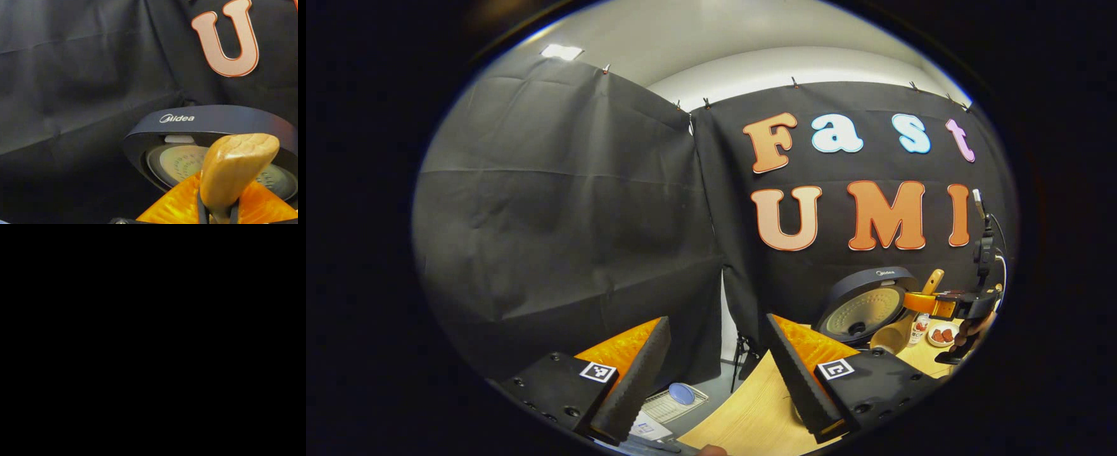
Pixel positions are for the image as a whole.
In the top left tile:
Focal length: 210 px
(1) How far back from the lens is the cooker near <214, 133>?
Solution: 118 millimetres.
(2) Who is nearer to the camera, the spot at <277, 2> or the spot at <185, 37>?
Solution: The spot at <277, 2>.
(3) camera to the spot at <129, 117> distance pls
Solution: 849 millimetres.
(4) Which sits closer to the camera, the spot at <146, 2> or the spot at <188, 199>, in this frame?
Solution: The spot at <188, 199>.
